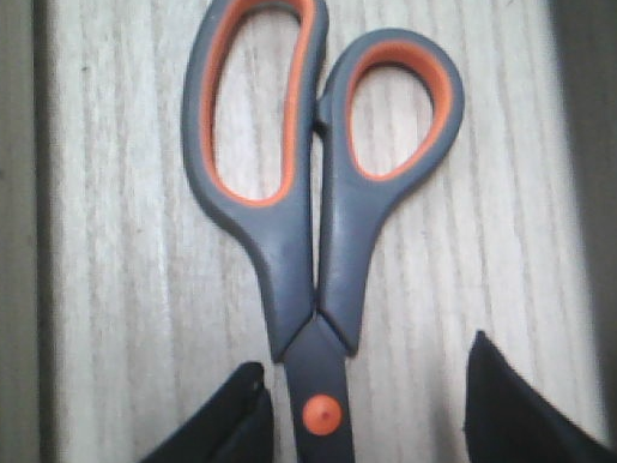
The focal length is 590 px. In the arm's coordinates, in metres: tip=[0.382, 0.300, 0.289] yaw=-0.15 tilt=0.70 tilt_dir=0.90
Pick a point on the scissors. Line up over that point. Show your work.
Scissors: pixel (313, 320)
Where the gripper would land: (326, 399)
Error right in the image ≈ -0.004 m
Error up in the image ≈ 0.019 m
Image right, in the arm's axes = (cos(yaw), sin(yaw)) = (cos(-0.15), sin(-0.15)) = (0.989, -0.149)
Image up, in the arm's axes = (-sin(yaw), cos(yaw)) = (0.149, 0.989)
Move = error right * image right + error up * image up = -0.004 * (0.989, -0.149) + 0.019 * (0.149, 0.989) = (-0.001, 0.019) m
Goal = tip + move = (0.382, 0.300) + (-0.001, 0.019) = (0.381, 0.319) m
Distance to move = sqrt((-0.001)^2 + 0.019^2) = 0.019 m
Lined up before moving (within 0.02 m)? 0.019 < 0.02, so yes
